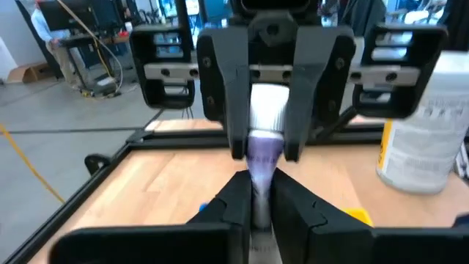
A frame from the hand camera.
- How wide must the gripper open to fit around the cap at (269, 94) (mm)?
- 14 millimeters
